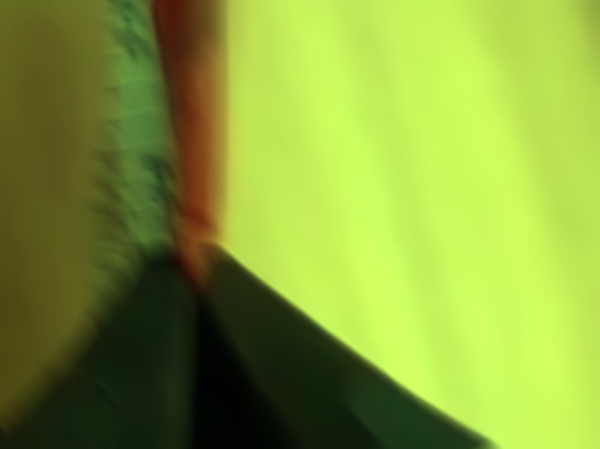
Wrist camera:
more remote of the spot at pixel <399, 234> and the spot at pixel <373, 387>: the spot at pixel <399, 234>
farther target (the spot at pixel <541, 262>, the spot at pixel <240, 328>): the spot at pixel <541, 262>
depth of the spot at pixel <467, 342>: 11.1 in
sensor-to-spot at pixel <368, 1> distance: 10.4 in
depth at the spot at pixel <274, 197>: 9.3 in
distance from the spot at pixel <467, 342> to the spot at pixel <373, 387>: 8.3 in
